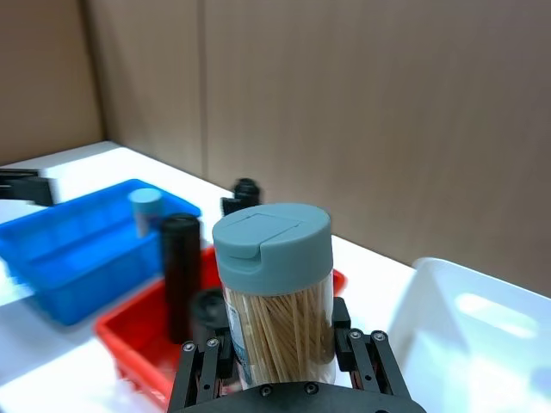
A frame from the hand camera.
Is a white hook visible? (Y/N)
N
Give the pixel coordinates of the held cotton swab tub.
274,293
